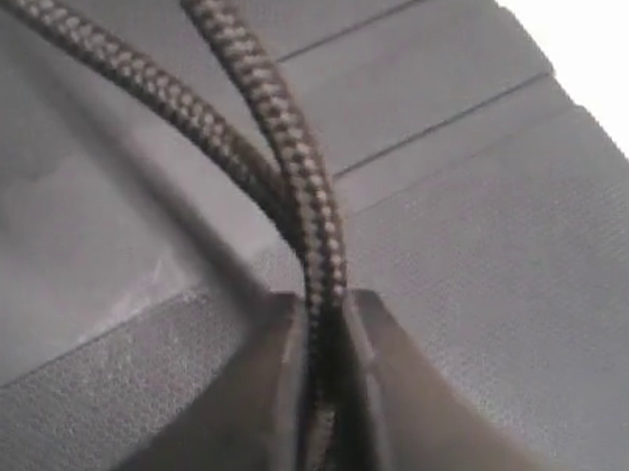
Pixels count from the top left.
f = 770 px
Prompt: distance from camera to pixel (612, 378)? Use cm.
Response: The camera sees pixel (612, 378) at a depth of 19.4 cm.

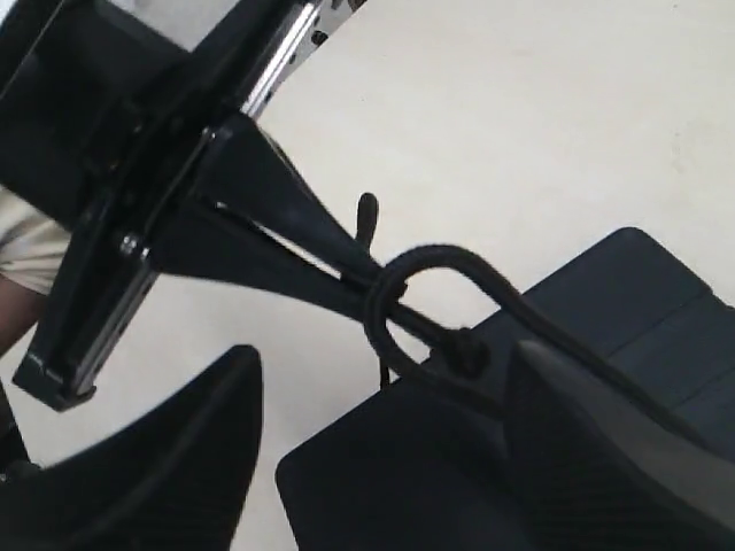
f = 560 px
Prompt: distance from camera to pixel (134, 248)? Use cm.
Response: The camera sees pixel (134, 248) at a depth of 17.7 cm.

